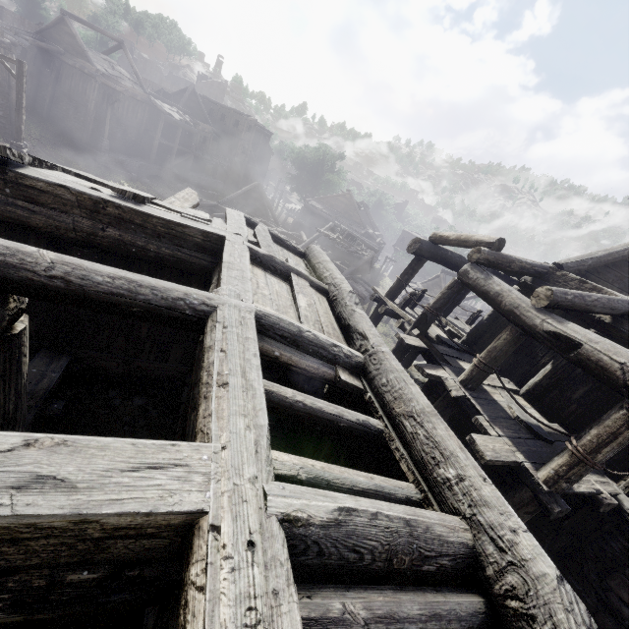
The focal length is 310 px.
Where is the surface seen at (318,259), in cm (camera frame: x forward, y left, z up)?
(712, -10, 124)

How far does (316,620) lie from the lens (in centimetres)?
153

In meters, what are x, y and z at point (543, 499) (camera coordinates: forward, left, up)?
(4.95, -3.61, -2.92)

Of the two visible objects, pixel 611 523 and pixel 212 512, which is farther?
pixel 611 523

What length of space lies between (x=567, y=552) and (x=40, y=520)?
28.8 ft

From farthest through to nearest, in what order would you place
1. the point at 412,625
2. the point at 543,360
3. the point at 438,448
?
the point at 543,360 → the point at 438,448 → the point at 412,625

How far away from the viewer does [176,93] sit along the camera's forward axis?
39531 mm

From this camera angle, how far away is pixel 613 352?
476 cm

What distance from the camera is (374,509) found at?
2031mm

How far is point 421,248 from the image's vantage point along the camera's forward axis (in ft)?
32.1

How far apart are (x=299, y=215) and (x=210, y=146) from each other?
13984 millimetres

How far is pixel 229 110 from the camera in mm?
42562

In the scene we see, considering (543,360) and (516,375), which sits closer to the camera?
(543,360)

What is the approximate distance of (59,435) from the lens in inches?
60.3

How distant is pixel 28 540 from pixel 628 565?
339 inches

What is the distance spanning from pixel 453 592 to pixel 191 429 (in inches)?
85.9

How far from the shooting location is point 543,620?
6.44ft

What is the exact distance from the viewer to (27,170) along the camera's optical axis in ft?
14.3

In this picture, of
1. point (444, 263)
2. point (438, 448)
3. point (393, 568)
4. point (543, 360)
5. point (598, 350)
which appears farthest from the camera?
point (444, 263)

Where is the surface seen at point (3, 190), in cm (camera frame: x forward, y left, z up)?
(430, 425, 170)

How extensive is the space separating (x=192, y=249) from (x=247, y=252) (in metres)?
1.01

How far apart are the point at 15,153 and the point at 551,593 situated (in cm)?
704
